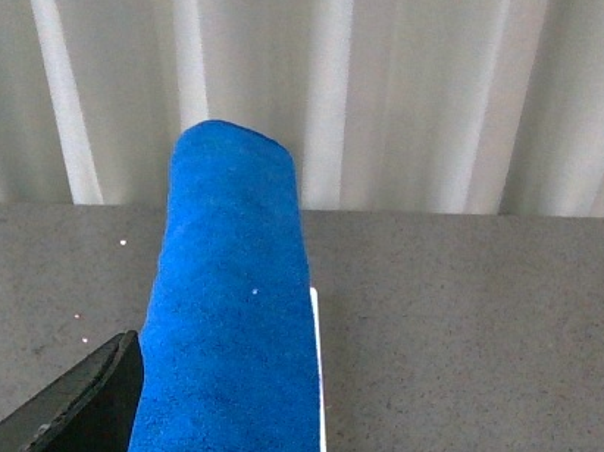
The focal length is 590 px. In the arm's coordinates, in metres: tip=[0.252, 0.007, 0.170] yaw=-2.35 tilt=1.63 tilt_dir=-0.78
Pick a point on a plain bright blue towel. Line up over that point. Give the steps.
Plain bright blue towel: pixel (227, 423)
Spot straight below the gripper: below the image
Error right in the image: about -0.048 m
Error up in the image: about 0.120 m
Image right, in the arm's axes = (cos(yaw), sin(yaw)) = (cos(-2.35), sin(-2.35)) = (-0.703, -0.711)
Image up, in the arm's axes = (-sin(yaw), cos(yaw)) = (0.711, -0.703)
Move = error right * image right + error up * image up = -0.048 * (-0.703, -0.711) + 0.120 * (0.711, -0.703) = (0.119, -0.050) m
Target = tip + move = (0.252, 0.007) + (0.119, -0.050) = (0.371, -0.043) m
Distance to move = sqrt(0.119^2 + (-0.050)^2) = 0.129 m
Already lined up (within 0.02 m)? 0.129 >= 0.02, so no
